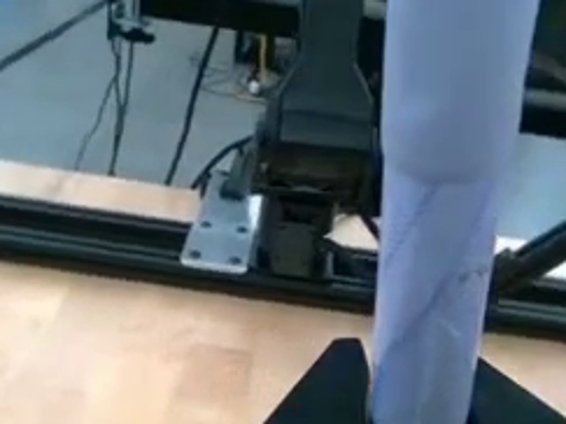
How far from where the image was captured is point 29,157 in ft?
9.12

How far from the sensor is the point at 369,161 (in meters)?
0.54

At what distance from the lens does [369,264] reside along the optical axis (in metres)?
0.61

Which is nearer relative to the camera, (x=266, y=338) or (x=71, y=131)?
(x=266, y=338)

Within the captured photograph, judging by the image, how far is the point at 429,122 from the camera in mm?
68

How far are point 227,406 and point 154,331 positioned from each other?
8.8cm

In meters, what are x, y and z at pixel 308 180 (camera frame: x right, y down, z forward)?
(0.019, -0.023, 0.547)

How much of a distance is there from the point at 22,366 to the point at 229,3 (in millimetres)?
645

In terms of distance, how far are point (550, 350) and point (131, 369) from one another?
1.028ft

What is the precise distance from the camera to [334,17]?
0.52 m

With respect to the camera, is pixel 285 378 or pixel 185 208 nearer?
pixel 285 378

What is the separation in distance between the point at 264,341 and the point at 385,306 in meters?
0.46

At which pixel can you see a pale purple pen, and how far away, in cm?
(453,85), 6.6 cm

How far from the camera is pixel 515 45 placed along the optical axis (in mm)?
66

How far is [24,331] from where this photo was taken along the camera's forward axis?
1.653 feet

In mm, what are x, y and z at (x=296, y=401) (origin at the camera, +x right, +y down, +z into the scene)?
(2, 21, 83)

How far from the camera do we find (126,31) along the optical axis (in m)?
1.08

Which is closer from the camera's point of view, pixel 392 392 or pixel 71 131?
pixel 392 392
